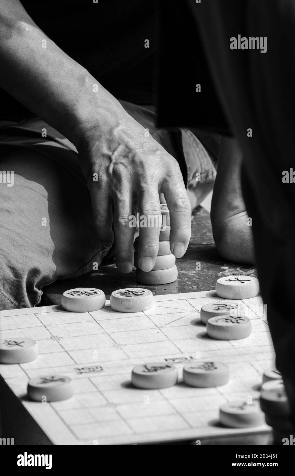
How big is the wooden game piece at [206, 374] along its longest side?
4.0 centimetres
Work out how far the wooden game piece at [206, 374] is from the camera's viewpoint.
79.1 centimetres
